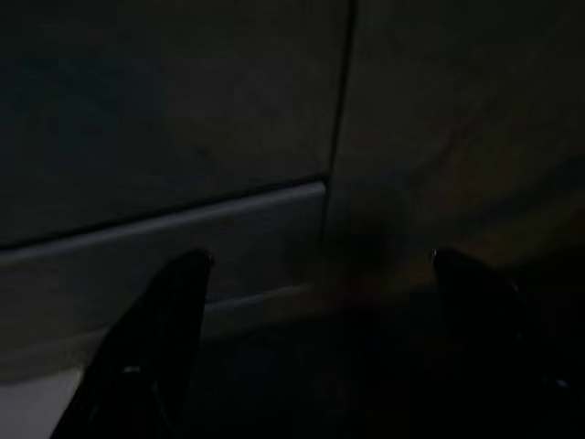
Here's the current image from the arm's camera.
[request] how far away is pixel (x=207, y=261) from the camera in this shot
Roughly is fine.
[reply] About 103 millimeters
